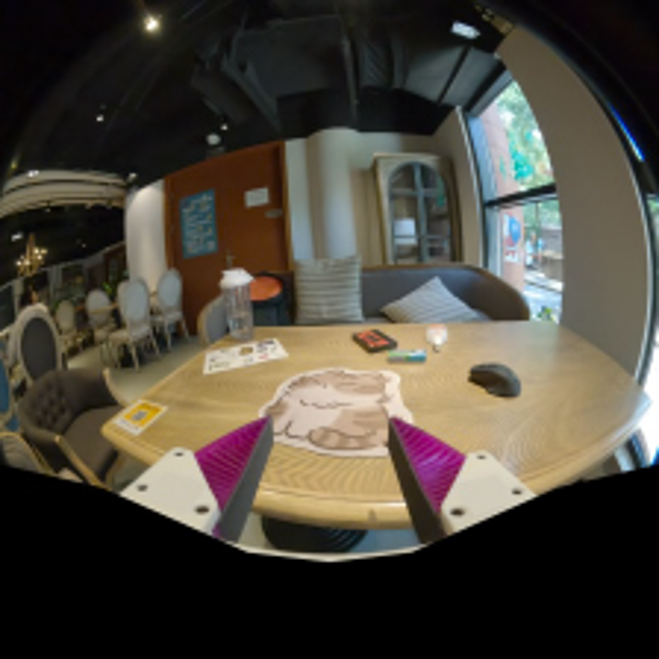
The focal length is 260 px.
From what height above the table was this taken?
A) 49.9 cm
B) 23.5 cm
B) 23.5 cm
